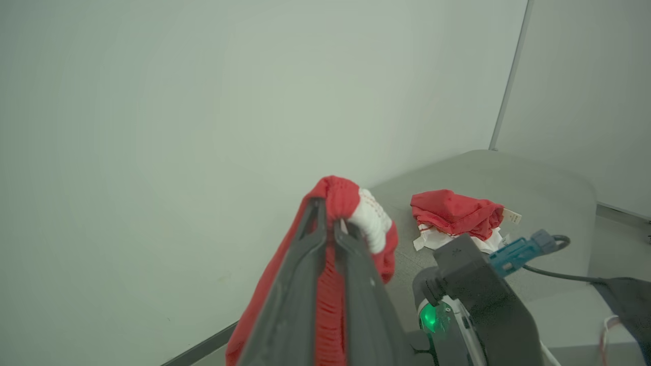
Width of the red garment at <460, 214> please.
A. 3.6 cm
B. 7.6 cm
B
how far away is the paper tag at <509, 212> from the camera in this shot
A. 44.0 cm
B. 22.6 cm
A
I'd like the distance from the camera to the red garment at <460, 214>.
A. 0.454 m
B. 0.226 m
A
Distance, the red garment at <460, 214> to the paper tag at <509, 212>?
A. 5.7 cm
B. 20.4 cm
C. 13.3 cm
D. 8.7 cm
D
